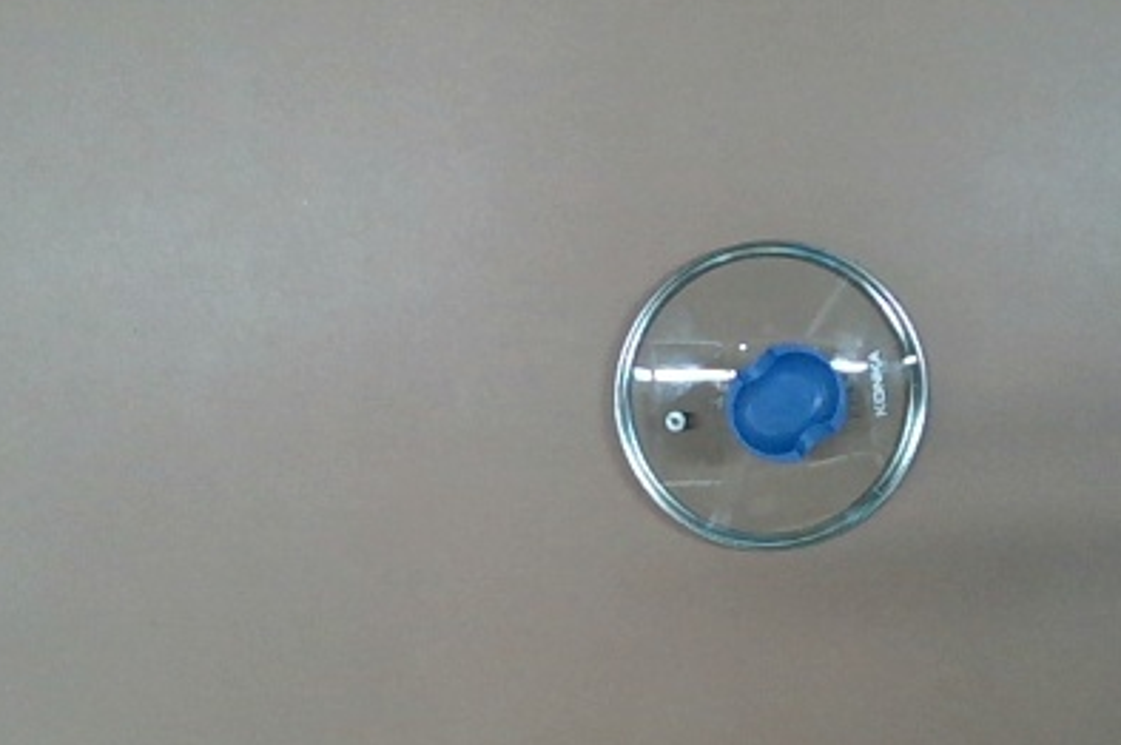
1. Scanning the photo from its left edge to its right, does the centre come before or after the blue knob?
before
2. To centre the blue knob, which direction would be productive to pan, left or right?
right
